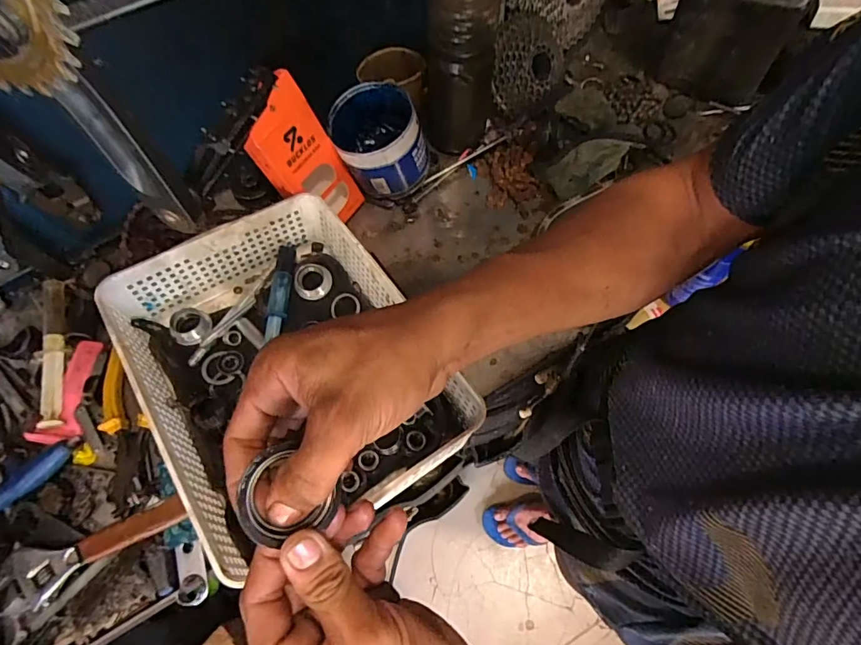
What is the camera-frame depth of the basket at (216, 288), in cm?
47.3
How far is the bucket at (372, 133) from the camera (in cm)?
58.1
